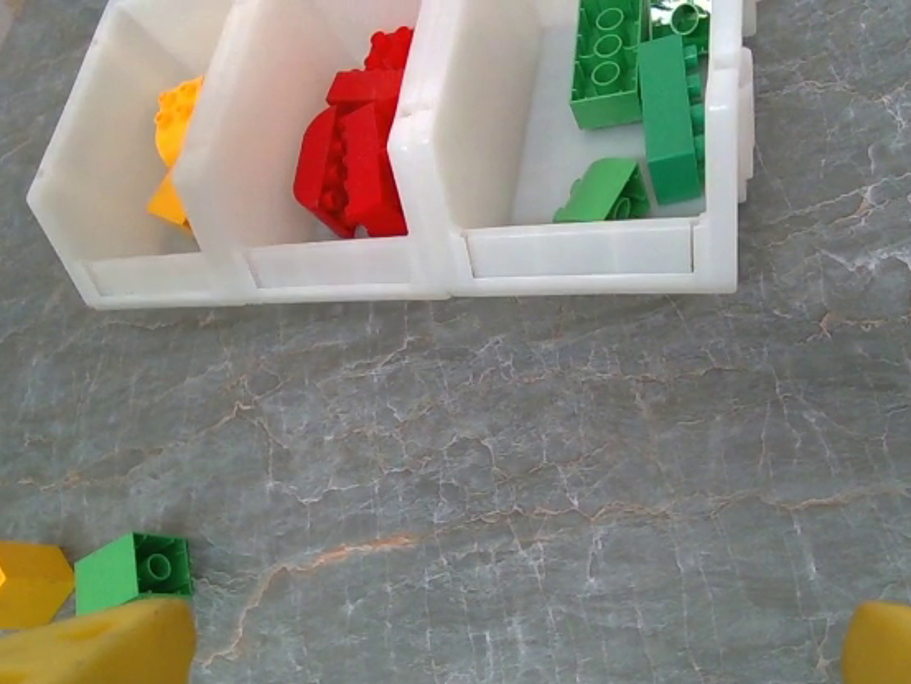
Is the small green lego seen at (608, 193) less than 10 inches from where the fingers end?
1: No
2: Yes
2
I want to know how far the green brick seen at (140, 564) is from the camera.
1: 11.8 inches
2: 6.6 inches
3: 21.3 inches
1
Along the tool's pointing axis, how far past the tip is the yellow brick seen at (27, 576)?
1: 71.3 inches
2: 7.2 inches
3: 33.2 inches
4: 15.5 inches
2
Sideways, where's the green brick seen at (140, 564) compared to the fingertips?
1: 7.0 inches left
2: 7.0 inches right
1
